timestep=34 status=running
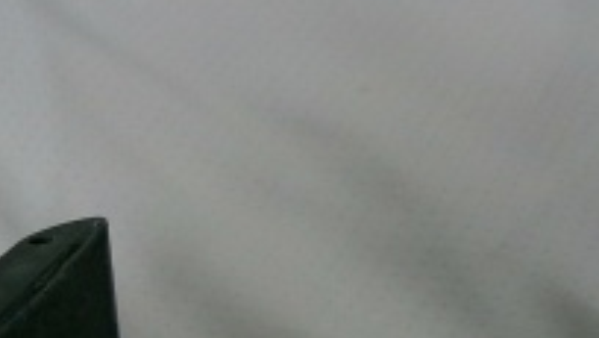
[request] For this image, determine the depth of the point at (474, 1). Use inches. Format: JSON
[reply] {"value_in": 7.7}
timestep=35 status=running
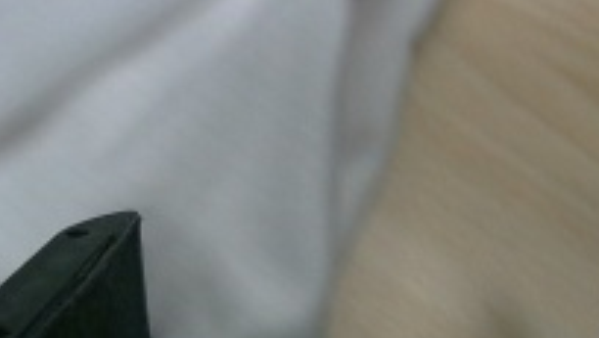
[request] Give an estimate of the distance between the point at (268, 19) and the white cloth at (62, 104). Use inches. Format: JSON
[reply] {"value_in": 1.8}
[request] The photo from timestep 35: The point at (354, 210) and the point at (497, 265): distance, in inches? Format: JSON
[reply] {"value_in": 1.2}
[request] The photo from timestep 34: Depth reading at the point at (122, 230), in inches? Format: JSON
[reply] {"value_in": 6.8}
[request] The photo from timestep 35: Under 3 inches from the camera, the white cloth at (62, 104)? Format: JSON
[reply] {"value": false}
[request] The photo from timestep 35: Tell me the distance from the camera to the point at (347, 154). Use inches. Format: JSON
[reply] {"value_in": 5.1}
